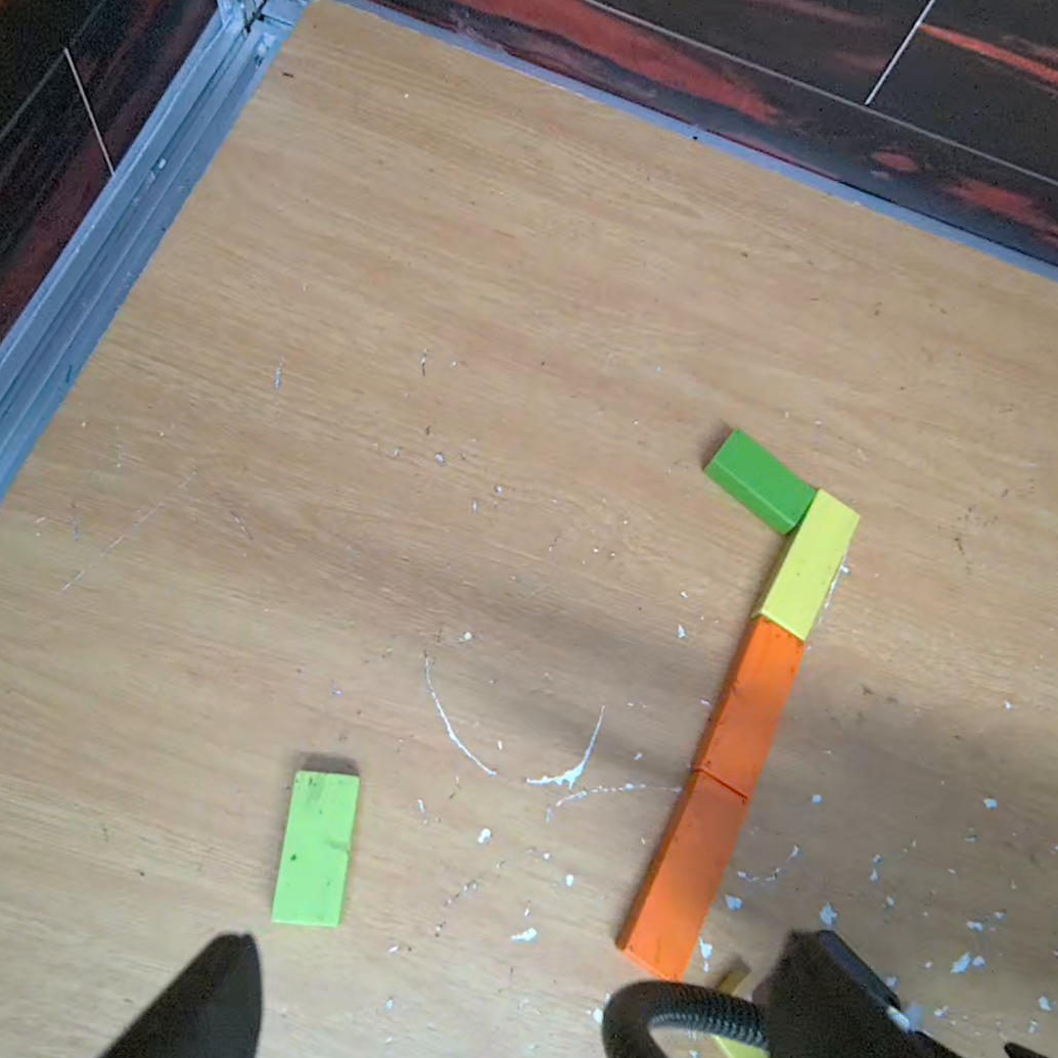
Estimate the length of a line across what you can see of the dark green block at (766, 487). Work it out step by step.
Actual size ≈ 6.2 cm
Opposite edges: (718, 448), (804, 518)
Size in pixels = √((804 − 718)² + (518 − 448)²) = 111 px
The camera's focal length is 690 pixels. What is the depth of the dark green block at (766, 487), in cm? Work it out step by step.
Depth = focal length × actual size ÷ size in pixels = 690 × 6.2 ÷ 111 = 38.5 cm
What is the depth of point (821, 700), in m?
0.384
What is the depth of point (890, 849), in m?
0.363
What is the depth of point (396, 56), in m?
0.495
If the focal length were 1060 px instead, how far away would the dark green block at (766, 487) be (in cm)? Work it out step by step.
Depth = focal length × actual size ÷ size in pixels = 1060 × 6.2 ÷ 111 = 59.2 cm
